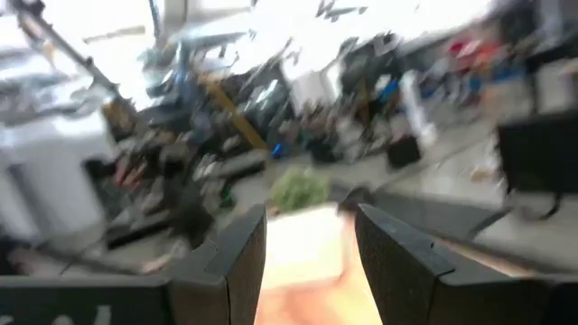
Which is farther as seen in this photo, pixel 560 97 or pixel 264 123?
pixel 264 123

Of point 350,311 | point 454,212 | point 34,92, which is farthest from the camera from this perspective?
point 34,92

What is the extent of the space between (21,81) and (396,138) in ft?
15.665

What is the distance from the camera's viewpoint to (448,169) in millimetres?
3124

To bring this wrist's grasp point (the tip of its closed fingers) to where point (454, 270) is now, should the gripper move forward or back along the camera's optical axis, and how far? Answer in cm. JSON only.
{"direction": "back", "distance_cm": 4.9}

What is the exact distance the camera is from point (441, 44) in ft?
15.969

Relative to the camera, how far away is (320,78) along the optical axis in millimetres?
5208

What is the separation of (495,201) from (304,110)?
11.890 ft

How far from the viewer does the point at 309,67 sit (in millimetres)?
5167

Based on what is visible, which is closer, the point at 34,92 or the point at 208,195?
the point at 208,195

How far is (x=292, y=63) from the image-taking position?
17.059ft

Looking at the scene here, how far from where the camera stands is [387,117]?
491.6 cm

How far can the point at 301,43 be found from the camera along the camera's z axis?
16.764 feet

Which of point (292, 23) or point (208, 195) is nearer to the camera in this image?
point (208, 195)

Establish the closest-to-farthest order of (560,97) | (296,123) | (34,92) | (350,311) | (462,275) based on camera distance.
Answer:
1. (462,275)
2. (350,311)
3. (560,97)
4. (34,92)
5. (296,123)

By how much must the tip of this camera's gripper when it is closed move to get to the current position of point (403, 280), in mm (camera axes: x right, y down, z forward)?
(20, 12, -34)

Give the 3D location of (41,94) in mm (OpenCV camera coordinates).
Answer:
(-3146, -899, 3731)

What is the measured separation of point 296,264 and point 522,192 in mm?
2174

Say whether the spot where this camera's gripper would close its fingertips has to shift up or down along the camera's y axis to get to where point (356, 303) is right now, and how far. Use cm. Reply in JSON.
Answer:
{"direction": "down", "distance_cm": 17.6}

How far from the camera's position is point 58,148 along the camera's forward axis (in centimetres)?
386.6

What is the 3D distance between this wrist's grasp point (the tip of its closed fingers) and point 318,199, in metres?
0.564

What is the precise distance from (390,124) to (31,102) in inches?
203.73

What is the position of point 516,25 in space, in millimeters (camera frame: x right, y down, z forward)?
(2181, -1313, 2748)

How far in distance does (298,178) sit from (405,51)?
5.093 m

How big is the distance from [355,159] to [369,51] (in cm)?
191.9

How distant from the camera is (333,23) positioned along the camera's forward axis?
4.949 m

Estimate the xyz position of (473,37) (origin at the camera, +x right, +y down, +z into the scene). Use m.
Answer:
(3.072, -2.077, 4.749)
